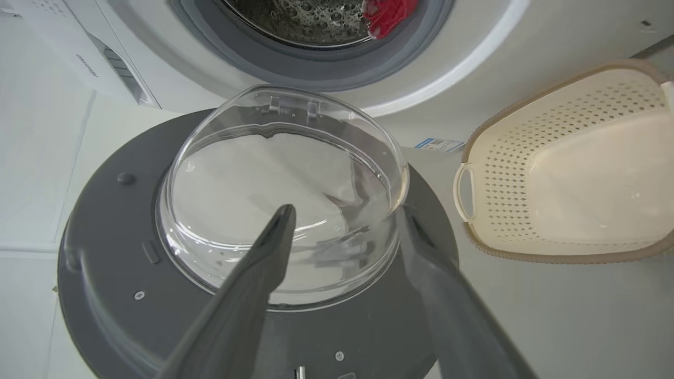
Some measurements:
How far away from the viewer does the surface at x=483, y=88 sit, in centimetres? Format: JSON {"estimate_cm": 39.3}
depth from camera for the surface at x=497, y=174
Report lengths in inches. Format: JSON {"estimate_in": 18.1}
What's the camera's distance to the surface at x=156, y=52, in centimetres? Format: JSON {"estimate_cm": 33.3}
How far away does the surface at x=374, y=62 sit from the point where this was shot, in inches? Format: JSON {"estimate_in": 15.2}
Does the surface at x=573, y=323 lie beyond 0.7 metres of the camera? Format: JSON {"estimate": false}
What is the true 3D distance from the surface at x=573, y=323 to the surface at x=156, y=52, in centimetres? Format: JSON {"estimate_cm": 72.0}
